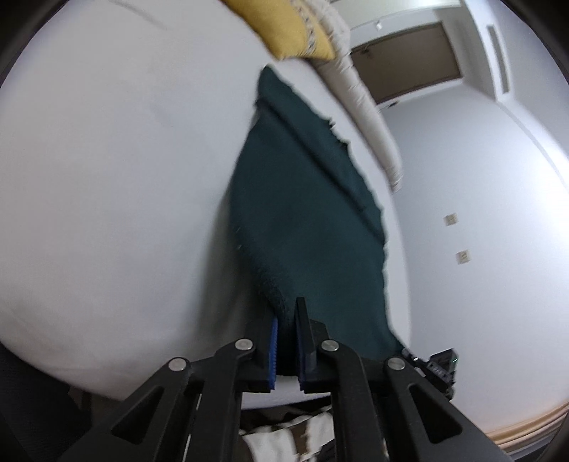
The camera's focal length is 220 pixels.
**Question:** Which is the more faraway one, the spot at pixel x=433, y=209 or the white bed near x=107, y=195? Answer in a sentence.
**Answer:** The spot at pixel x=433, y=209 lies farther out.

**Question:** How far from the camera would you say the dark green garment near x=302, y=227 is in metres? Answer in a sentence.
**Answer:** It's about 0.254 metres away.

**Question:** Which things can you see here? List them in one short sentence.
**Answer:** I can see a bed, a dark green garment, a yellow pillow, a pale wall and a black gripper.

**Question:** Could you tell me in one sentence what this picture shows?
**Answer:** A dark green long-sleeved garment is spread out on a white bed, with black gripper fingers reaching in at the bottom of the view.

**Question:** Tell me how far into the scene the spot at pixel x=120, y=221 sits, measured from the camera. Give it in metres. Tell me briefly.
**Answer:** Approximately 0.109 metres.

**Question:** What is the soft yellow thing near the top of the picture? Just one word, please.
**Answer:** Pillow

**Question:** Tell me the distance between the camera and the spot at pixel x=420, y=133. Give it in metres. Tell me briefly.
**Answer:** About 1.647 metres from the camera.

